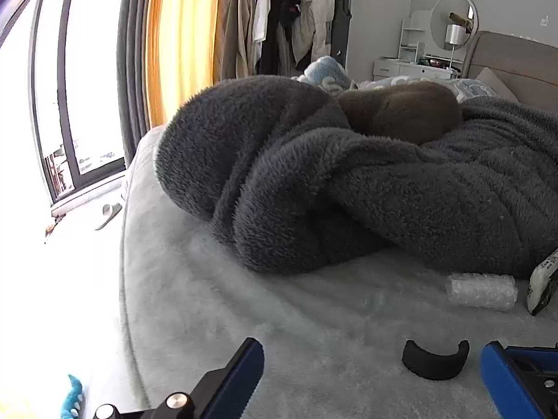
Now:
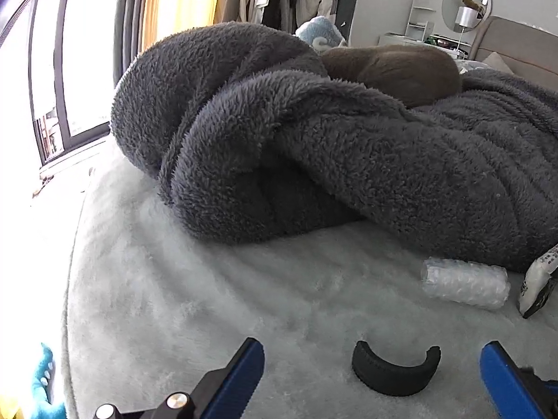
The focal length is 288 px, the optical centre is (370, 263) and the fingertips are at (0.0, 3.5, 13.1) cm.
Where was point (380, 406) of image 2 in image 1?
[429, 388]
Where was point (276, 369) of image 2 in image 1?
[346, 368]
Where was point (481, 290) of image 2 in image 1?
[495, 296]
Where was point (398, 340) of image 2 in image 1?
[435, 340]
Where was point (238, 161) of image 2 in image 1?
[296, 206]
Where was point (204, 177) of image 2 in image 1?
[269, 221]
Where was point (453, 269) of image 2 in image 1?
[471, 281]
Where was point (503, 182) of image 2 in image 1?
[505, 205]
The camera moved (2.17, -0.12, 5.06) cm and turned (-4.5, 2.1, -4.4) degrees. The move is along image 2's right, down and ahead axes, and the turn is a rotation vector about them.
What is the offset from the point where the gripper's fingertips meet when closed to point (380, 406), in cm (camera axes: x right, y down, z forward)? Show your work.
Same point in image 1: (429, 388)
Lens distortion: noticeable, but triangulation still works here
With the camera's turn undone = (429, 388) rotated by (4.5, -2.1, 4.4) degrees = (408, 365)
Parallax in y = 365 − 406 = -41 px
Pixels from centre = 365 − 263 = 102 px
Depth = (focal length × move down − pixels from centre × move ahead) ÷ parallax = (288 × (-0.12) − 102 × 5.06) ÷ (-41) = (-34.56 − 516.12) ÷ (-41) = -550.68 ÷ (-41) = 13.4 cm
Right of the camera ≈ 0.5 cm
Down from the camera ≈ 7.3 cm
Offset = (right, down, depth) − fingertips = (0.5, 7.3, 13.4) − (0.0, 3.5, 13.1) = (0.5, 3.8, 0.3) cm
Between the fingers? no
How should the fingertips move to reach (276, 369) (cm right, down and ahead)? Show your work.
Same point in image 1: (346, 368)
Lens distortion: too large to triangulate
Depth ≈ 13.8 cm
Right of the camera ≈ -4.9 cm
Down from the camera ≈ 5.6 cm
Offset = (right, down, depth) − fingertips = (-4.9, 5.6, 13.8) − (0.0, 3.5, 13.1) = (-4.9, 2.1, 0.7) cm
Between the fingers? no
